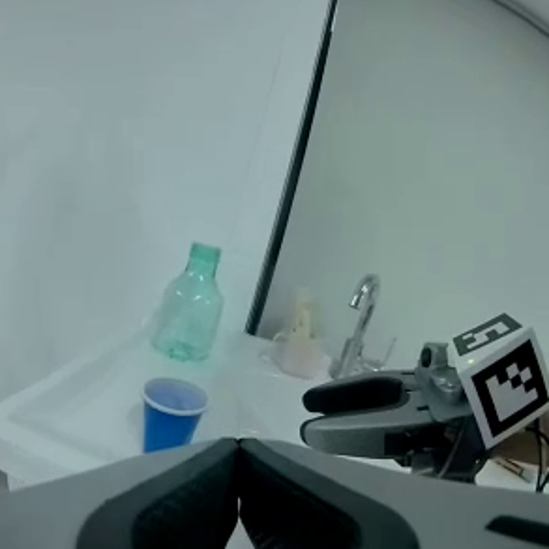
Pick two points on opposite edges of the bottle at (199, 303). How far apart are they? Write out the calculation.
True size: about 11.8 cm
Edges: (165, 295), (221, 309)
Size in pixels = sqrt((221 - 165)^2 + (309 - 295)^2) = 58 px
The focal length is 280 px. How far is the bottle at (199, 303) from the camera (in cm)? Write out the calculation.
Depth = focal length * true size / size in pixels = 280 * 11.8 / 58 = 57.0 cm
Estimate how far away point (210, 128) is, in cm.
66.0
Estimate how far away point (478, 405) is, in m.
0.147
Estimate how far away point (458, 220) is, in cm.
75.2
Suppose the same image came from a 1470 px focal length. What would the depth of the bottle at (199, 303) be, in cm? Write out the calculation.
Depth = focal length * true size / size in pixels = 1470 * 11.8 / 58 = 299.1 cm
